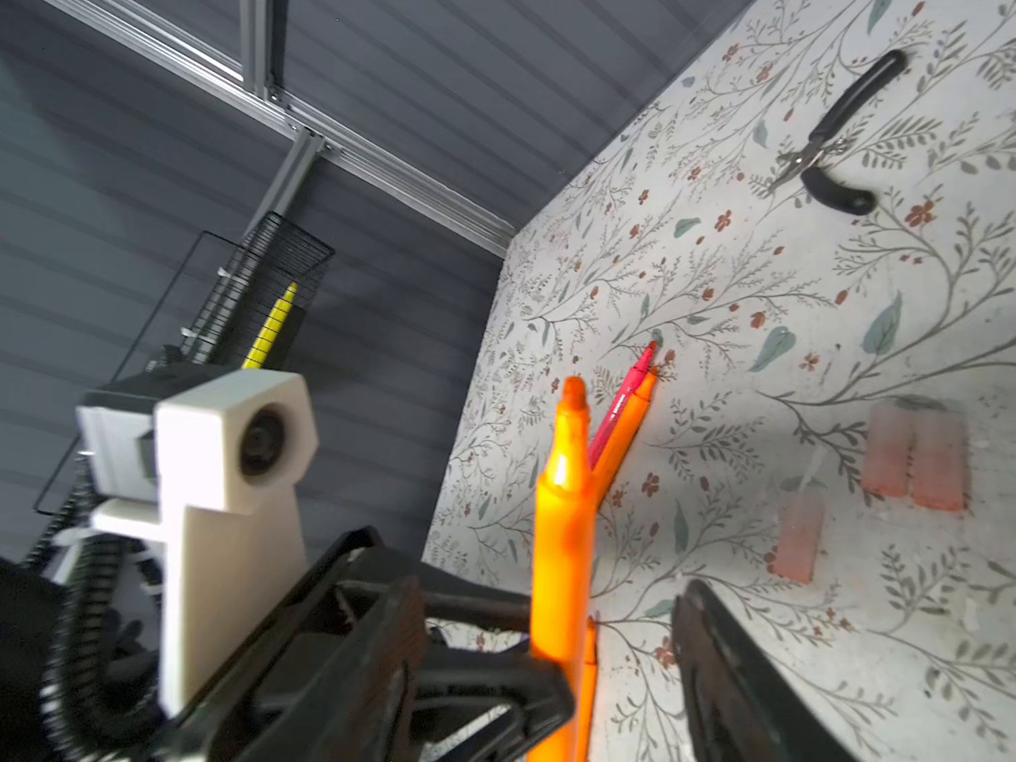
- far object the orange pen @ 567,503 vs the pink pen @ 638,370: pink pen
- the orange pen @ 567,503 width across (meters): 0.014
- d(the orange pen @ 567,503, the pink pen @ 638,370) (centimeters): 27.2
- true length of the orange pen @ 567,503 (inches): 2.8
